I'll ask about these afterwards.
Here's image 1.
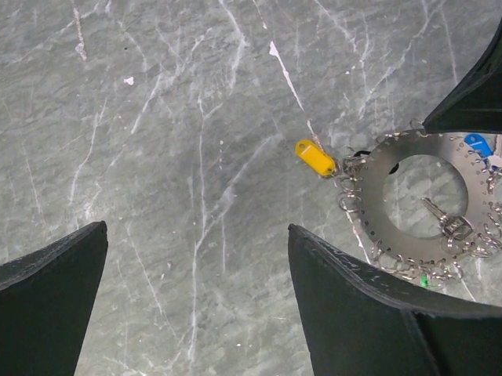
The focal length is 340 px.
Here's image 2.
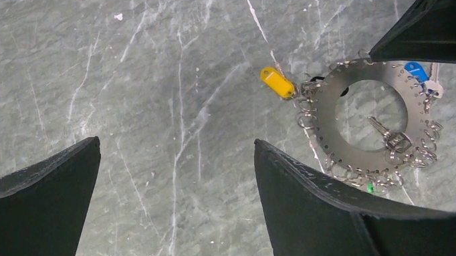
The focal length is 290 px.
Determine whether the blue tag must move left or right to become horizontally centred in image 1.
left
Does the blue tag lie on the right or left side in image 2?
right
